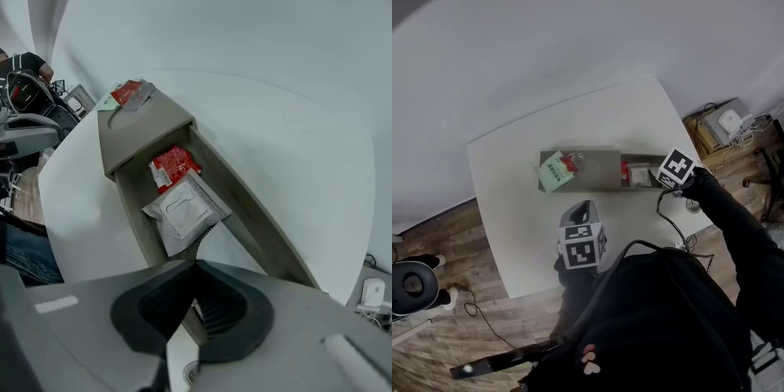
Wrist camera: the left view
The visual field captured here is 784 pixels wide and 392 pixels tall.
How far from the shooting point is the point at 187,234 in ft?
0.458

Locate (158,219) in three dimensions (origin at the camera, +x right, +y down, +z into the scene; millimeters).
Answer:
(-43, 27, 149)

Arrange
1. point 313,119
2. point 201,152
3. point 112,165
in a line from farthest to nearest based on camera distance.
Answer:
1. point 313,119
2. point 201,152
3. point 112,165

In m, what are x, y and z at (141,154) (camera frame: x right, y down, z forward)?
(-0.066, -0.049, 0.151)

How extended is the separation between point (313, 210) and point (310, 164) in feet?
0.233

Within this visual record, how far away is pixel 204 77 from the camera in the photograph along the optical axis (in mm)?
295

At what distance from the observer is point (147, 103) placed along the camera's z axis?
0.563 feet

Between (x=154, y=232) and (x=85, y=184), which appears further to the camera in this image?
(x=85, y=184)

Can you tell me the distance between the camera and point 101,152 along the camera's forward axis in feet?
0.476

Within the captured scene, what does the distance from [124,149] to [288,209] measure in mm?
207

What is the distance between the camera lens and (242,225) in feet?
0.455

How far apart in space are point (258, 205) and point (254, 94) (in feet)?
0.895

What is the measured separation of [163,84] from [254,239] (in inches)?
17.75

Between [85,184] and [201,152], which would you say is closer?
[201,152]

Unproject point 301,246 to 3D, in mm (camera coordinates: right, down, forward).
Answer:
(123, 60, 126)

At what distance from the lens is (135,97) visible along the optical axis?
7.12 inches

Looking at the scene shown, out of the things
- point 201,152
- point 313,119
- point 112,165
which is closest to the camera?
point 112,165

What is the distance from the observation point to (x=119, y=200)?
19.6cm

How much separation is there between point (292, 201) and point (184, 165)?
5.75 inches

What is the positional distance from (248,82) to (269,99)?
88mm

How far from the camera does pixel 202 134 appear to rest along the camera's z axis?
0.211m

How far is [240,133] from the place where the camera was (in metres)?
0.198

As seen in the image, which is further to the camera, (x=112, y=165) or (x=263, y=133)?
(x=263, y=133)
